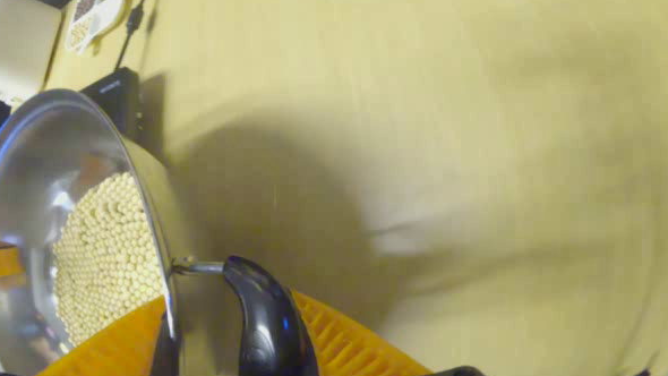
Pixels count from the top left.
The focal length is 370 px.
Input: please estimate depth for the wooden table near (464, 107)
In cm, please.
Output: I'd say 24.5 cm.
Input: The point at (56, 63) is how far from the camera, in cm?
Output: It's about 50.3 cm away.
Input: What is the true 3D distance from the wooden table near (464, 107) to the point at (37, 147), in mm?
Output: About 312 mm, straight-line.
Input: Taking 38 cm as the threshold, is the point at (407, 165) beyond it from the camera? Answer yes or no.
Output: No.
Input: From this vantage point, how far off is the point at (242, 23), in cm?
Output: The point at (242, 23) sits about 33.8 cm away.
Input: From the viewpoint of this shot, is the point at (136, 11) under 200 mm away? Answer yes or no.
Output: No.
